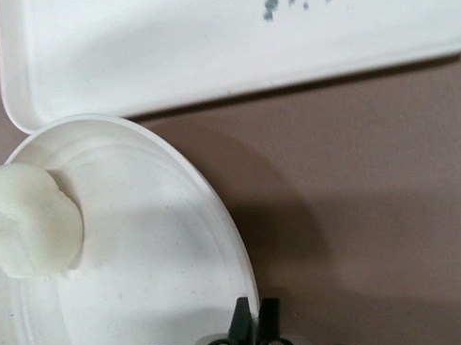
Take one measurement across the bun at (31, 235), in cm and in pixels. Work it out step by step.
Physical size: about 6.4 cm
Edges: (31, 165), (31, 277)
Apparent size = 277 - 165 = 112 px
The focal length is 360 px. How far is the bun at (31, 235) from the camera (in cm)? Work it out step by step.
Depth = focal length * physical size / apparent size = 360 * 6.4 / 112 = 20.6 cm
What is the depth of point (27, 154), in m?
0.208
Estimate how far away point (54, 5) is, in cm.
23.7
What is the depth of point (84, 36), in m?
0.227
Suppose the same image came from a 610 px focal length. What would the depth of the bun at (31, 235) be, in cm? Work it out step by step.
Depth = focal length * physical size / apparent size = 610 * 6.4 / 112 = 34.9 cm
